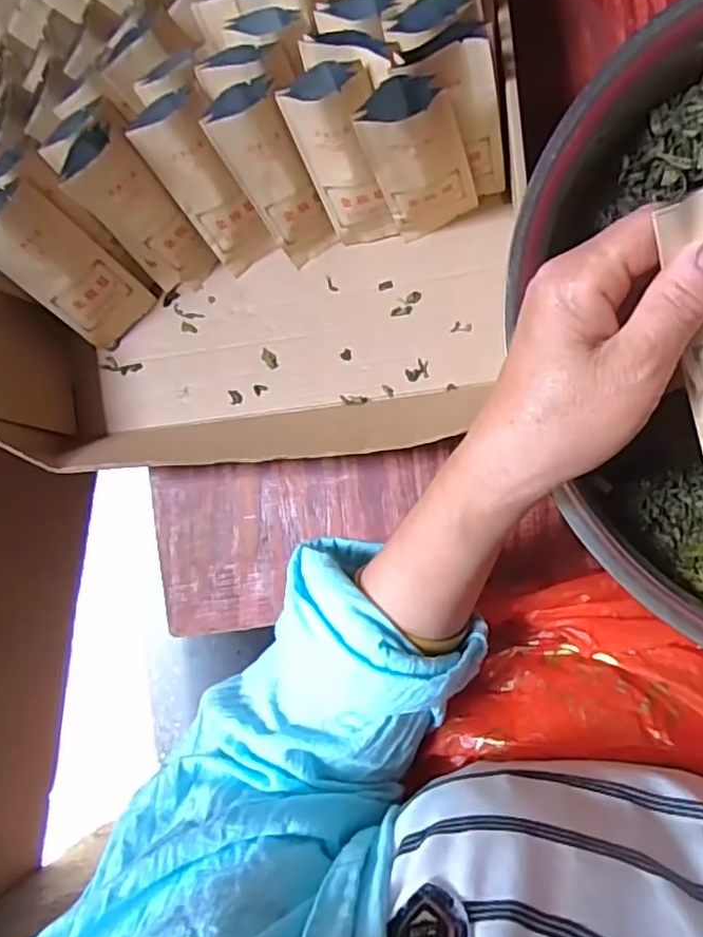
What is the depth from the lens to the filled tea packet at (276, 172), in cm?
38.3
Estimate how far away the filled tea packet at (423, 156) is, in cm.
36.3
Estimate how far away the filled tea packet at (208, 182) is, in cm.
39.1
